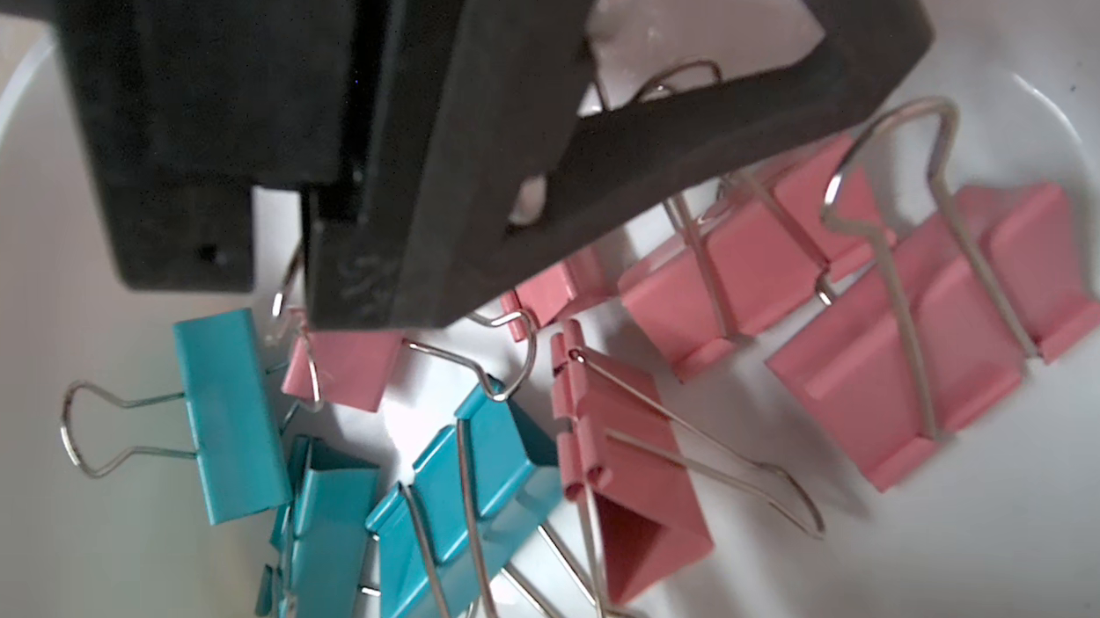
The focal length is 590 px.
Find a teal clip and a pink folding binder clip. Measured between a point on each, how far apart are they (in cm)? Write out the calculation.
Teal clip: pixel (309, 588), depth ≈ 15.1 cm
Pink folding binder clip: pixel (720, 285), depth ≈ 12.3 cm
Difference in the image plane ≈ 11.8 cm
Depth difference = 15.1 − 12.3 = 2.8 cm
Straight-line distance = √(difference in the image plane² + depth difference²) = √(11.8² + 2.8²) = 12.1 cm
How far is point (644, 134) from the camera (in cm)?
8.0
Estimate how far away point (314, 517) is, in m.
0.15
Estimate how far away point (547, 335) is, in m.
0.15
